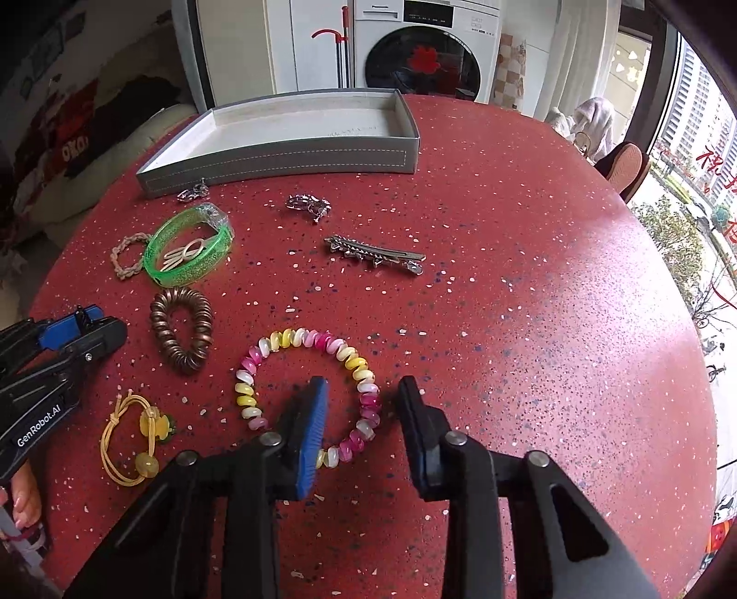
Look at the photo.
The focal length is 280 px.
Input: Give me the depth of pixel [412, 500]. I need it in cm. Number only.
Output: 10.3
Input: Depth of pixel [563, 348] from the viewer in cm? Number only.
Output: 14.0
Input: How much farther into the scene does pixel [541, 213] lie than pixel [360, 400] in cm? Number only.
Output: 8.2
Input: I'd like the distance from the camera to pixel [541, 383]. I need it in cm. Number only.
Output: 12.9
Input: How far away does pixel [406, 478] sit from the point where this was shot in cm? Number only.
Output: 10.9
Input: quick q: pixel [470, 106] under 20 centimeters from the cam? Write 1 for yes and 0 for no.
Output: 0
Input: how far pixel [360, 400] from pixel [406, 478]
I need it in cm. Number only.
Output: 4.2
